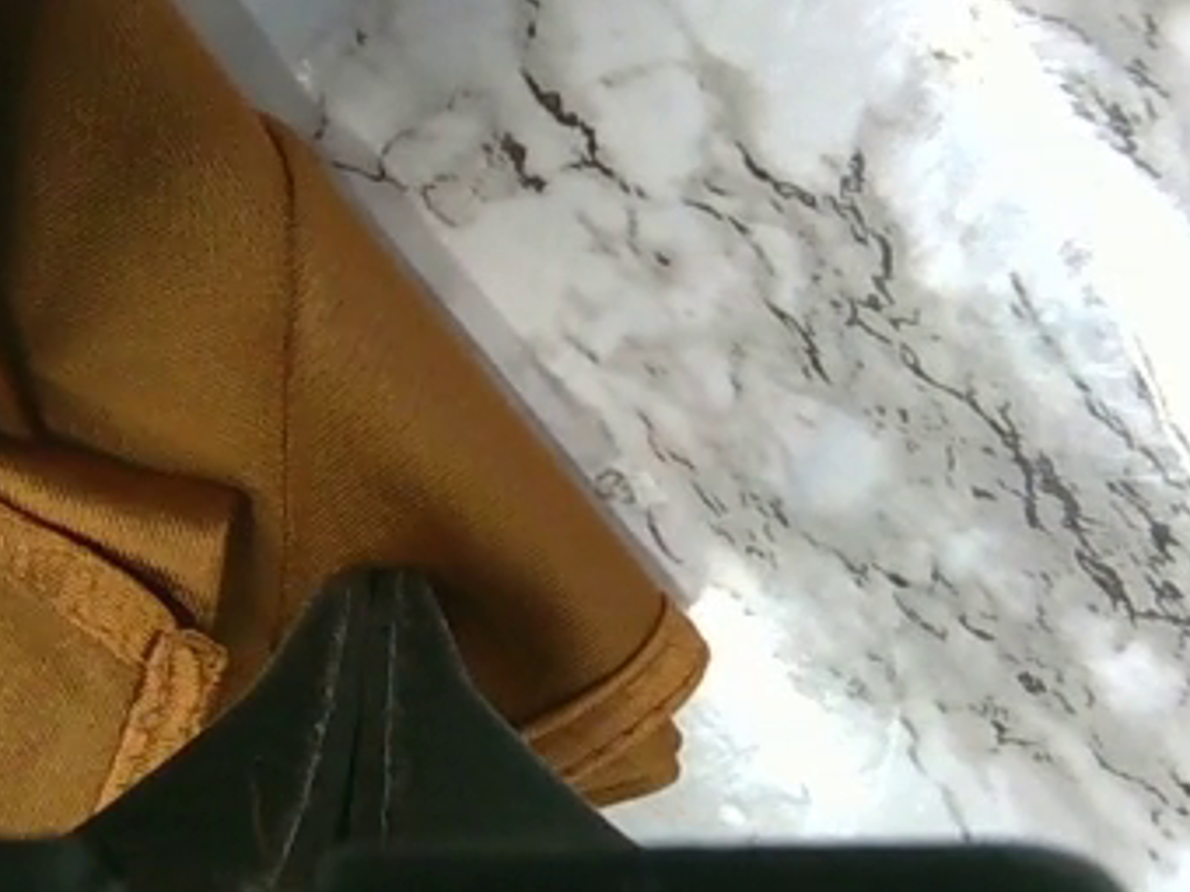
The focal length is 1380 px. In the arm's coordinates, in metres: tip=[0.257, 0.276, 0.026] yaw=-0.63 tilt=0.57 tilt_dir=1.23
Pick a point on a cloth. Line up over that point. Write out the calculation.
Cloth: pixel (232, 411)
Spot straight below the gripper: (400, 559)
Error right in the image ≈ -0.015 m
Error up in the image ≈ 0.021 m
Image right, in the arm's axes = (cos(yaw), sin(yaw)) = (cos(-0.63), sin(-0.63)) = (0.808, -0.589)
Image up, in the arm's axes = (-sin(yaw), cos(yaw)) = (0.589, 0.808)
Move = error right · image right + error up · image up = -0.015 · (0.808, -0.589) + 0.021 · (0.589, 0.808) = (0.000, 0.026) m
New position = tip + move = (0.257, 0.276) + (0.000, 0.026) = (0.257, 0.302) m
Distance to move = √(0.000² + 0.026²) = 0.026 m
Lined up before moving (within 0.02 m)? 0.026 ≥ 0.02, so no
